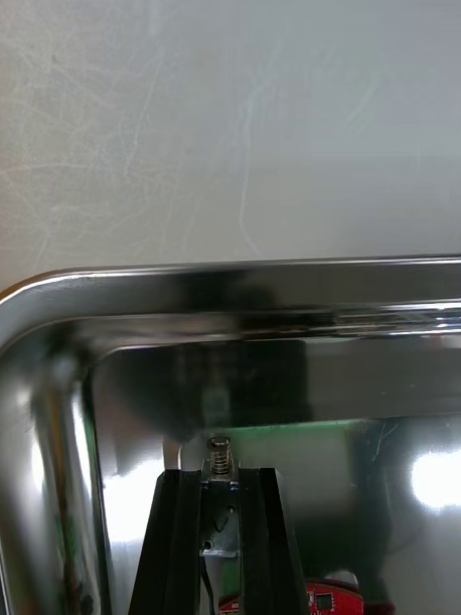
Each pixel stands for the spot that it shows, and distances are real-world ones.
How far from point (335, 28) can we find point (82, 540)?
18.3 centimetres

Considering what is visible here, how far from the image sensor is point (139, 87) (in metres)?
0.113

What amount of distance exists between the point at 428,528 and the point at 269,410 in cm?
7.9

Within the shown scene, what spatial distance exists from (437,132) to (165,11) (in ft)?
0.291

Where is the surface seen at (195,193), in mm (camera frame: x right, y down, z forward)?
(-11, -35, 120)

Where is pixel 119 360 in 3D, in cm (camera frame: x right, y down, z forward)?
(-3.6, 1.7, 12.8)

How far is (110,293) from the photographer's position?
9.3cm

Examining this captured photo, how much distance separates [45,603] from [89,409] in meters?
0.062

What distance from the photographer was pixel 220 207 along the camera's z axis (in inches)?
4.79

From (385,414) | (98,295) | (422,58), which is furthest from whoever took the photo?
(385,414)

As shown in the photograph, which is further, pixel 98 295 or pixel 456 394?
pixel 456 394

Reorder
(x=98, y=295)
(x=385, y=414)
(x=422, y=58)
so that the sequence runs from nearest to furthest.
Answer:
(x=98, y=295) < (x=422, y=58) < (x=385, y=414)

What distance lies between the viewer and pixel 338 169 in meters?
0.121

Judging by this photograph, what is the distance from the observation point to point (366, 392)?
13.7cm

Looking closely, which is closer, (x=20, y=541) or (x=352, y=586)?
(x=20, y=541)

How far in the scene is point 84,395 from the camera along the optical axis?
129 millimetres

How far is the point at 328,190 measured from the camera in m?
0.122

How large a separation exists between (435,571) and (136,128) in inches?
7.54

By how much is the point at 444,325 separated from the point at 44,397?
0.428ft

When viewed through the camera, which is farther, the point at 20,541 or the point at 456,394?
the point at 456,394

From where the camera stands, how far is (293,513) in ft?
0.475

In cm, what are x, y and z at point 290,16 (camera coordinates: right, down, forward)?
(1.7, -8.4, 11.1)

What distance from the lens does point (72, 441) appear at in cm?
13.0
